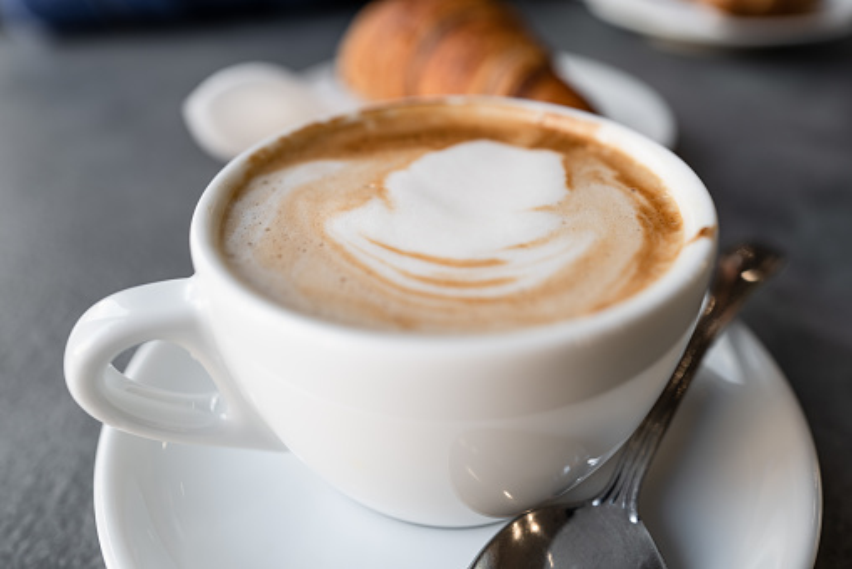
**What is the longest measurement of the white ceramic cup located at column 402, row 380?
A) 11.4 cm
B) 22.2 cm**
A

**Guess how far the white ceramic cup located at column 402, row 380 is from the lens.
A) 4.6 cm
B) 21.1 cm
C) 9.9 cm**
B

